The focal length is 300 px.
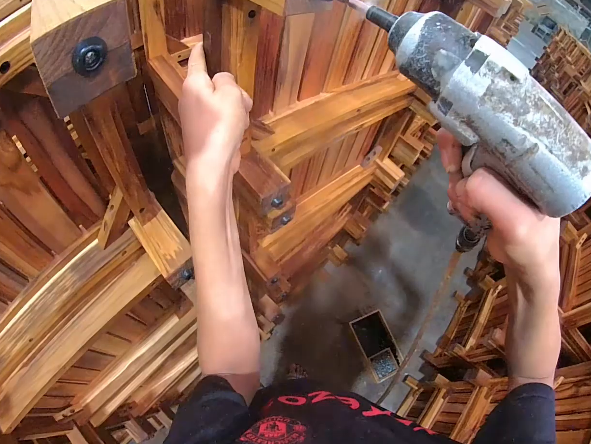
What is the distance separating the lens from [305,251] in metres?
1.04

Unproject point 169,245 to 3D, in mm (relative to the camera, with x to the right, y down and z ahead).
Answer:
(-140, 25, 305)

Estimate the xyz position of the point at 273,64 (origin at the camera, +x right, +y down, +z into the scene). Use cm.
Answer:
(-3.3, -20.3, 34.6)

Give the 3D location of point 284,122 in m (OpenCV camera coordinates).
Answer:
(-0.019, -0.151, 0.435)

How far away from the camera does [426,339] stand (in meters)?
1.48

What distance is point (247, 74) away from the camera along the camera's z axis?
271 mm

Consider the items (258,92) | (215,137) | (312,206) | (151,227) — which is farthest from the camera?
(312,206)

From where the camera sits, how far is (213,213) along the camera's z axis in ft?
0.78

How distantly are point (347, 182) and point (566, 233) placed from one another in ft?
3.37

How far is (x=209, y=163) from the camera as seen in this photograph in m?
0.22

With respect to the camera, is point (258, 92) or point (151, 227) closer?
point (151, 227)

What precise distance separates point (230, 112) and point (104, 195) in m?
0.19

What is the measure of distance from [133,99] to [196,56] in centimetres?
69.3

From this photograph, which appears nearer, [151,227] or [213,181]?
[213,181]

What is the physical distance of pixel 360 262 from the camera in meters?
1.71

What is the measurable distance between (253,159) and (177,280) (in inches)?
7.00

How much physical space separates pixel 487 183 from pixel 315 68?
14.01 inches

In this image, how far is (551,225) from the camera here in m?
0.13

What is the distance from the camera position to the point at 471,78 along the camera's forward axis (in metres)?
0.10

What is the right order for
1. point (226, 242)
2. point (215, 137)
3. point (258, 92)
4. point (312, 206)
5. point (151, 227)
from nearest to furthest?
point (215, 137)
point (226, 242)
point (151, 227)
point (258, 92)
point (312, 206)

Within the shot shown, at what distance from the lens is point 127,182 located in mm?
250

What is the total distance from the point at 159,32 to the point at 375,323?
4.950 ft
